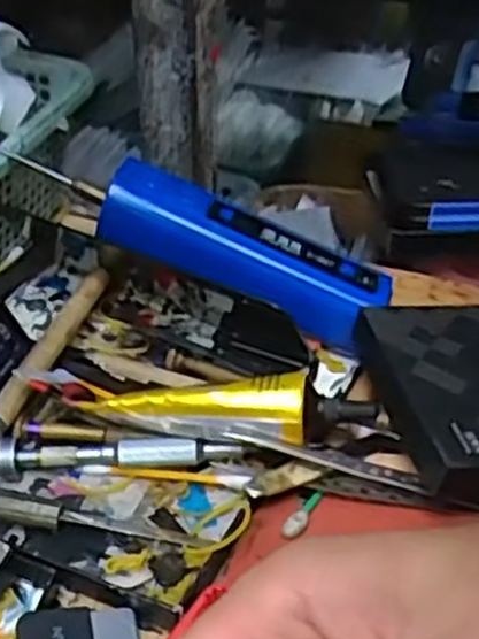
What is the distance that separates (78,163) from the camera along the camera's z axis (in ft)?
2.140

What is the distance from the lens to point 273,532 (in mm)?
317

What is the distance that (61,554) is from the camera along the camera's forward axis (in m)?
0.310

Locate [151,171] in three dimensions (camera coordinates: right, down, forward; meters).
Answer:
(-0.038, -0.060, 0.386)

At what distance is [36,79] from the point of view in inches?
18.69

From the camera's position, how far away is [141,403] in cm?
32.3

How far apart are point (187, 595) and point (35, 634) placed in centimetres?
5.5

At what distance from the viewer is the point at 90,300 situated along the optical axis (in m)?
0.394

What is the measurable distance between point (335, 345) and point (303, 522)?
102 mm

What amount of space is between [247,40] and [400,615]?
0.709m

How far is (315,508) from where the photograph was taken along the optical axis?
32.6cm

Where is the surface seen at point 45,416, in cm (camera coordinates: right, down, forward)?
(-8.1, 4.1, 35.7)

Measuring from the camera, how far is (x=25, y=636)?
10.57 inches

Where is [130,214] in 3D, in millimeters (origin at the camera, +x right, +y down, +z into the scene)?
(-47, -43, 382)

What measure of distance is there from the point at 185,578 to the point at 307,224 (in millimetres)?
375

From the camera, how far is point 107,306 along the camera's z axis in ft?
1.400
